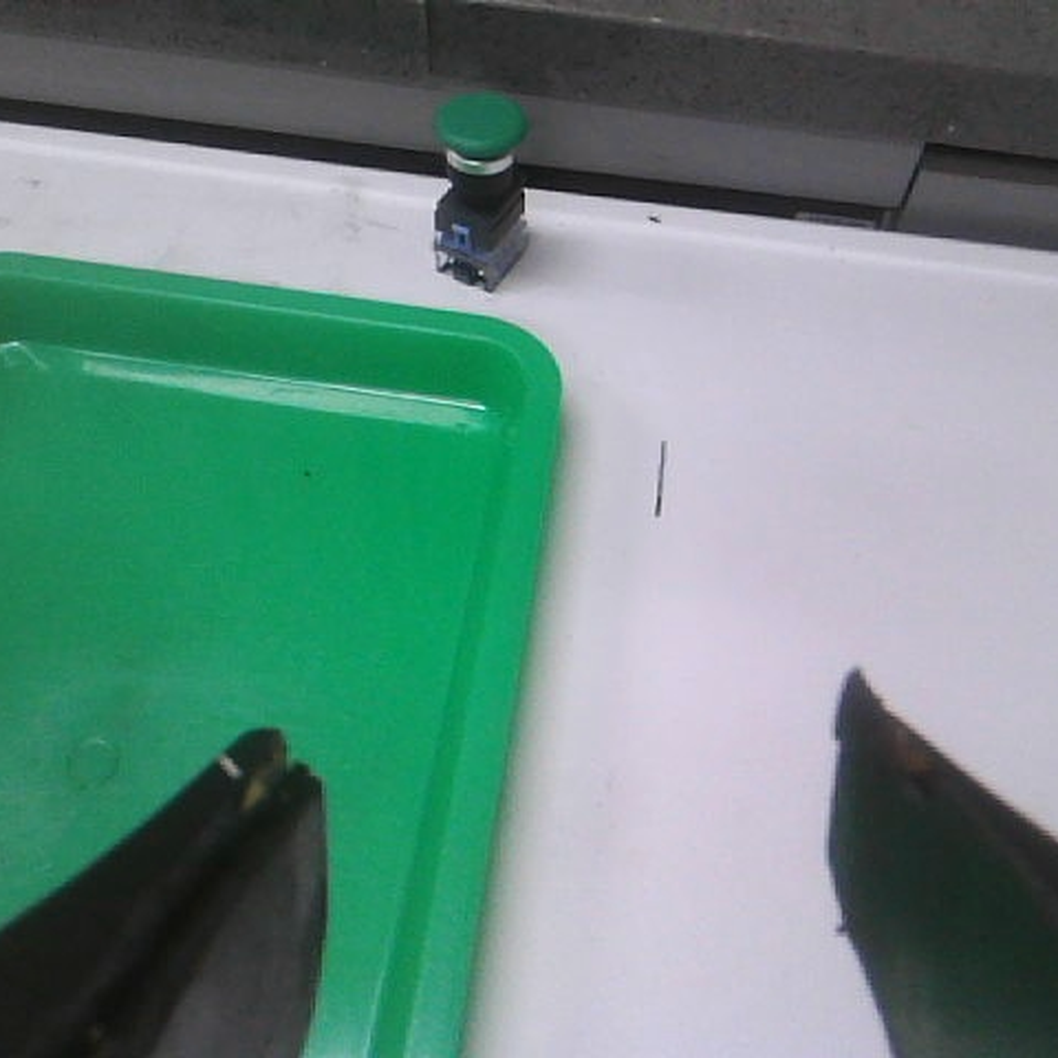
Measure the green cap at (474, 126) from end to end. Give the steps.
Physical span ≈ 3.7 cm
Edge pixels: (435, 126), (527, 126)
Span in the image = 527 - 435 = 92 px
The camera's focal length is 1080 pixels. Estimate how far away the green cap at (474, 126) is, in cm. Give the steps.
Depth = focal length · physical span / span in the image = 1080 · 3.7 / 92 = 43.4 cm
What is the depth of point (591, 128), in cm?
50.9
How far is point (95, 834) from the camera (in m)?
0.34
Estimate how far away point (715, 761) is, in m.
0.36
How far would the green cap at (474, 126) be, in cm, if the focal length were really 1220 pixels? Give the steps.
Depth = focal length · physical span / span in the image = 1220 · 3.7 / 92 = 49.1 cm
